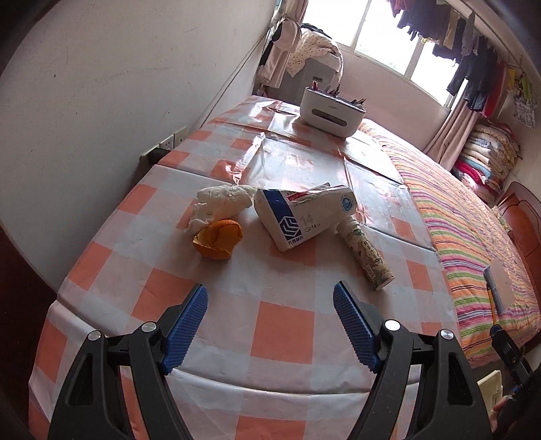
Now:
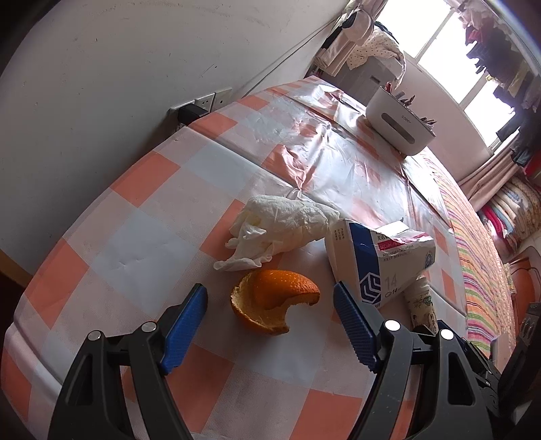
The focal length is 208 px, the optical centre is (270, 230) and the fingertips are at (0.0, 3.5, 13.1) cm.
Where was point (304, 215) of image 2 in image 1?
[228, 191]
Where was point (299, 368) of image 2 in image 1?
[248, 285]
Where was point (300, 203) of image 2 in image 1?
[228, 187]
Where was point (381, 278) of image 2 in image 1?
[296, 218]
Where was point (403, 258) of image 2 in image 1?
[313, 202]
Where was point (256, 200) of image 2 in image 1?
[199, 191]
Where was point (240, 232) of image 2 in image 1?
[194, 210]
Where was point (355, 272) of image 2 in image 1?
[274, 219]
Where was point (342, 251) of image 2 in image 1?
[264, 209]
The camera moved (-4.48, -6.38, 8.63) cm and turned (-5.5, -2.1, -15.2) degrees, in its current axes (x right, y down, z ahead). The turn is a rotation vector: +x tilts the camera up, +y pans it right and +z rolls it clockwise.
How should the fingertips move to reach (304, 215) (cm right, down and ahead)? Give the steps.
In image 1: (228, 191)
Lens distortion: small
With the camera's turn undone = (228, 191) rotated by (5.5, 2.1, 15.2) degrees = (249, 161)
Parallax in x = 249 - 304 = -55 px
Pixels from centre = 249 - 270 = -21 px
Depth = (focal length × move right - pixels from centre × move ahead) / parallax = (208 × (-4.48) - (-21) × 8.63) / (-55) = (-931.84 - (-181.23)) / (-55) = -750.61 / (-55) = 13.6 cm
Right of the camera = (x - centre x) × depth / focal length = (304 - 270) × 13.6 / 208 = 2.2 cm
Down from the camera = (y - centre y) × depth / focal length = (215 - 230) × 13.6 / 208 = -1.0 cm
Offset = (right, down, depth) - fingertips = (2.2, -1.0, 13.6) - (0.0, 3.5, 13.1) = (2.2, -4.5, 0.5) cm
Between the fingers? no
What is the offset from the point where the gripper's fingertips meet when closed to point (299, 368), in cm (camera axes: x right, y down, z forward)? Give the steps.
In image 1: (248, 285)
Lens distortion: too large to triangulate
Estimated depth ≈ 11.7 cm
Right of the camera ≈ 1.9 cm
Down from the camera ≈ 9.3 cm
Offset = (right, down, depth) - fingertips = (1.9, 9.3, 11.7) - (0.0, 3.5, 13.1) = (1.9, 5.8, -1.4) cm
Between the fingers? no
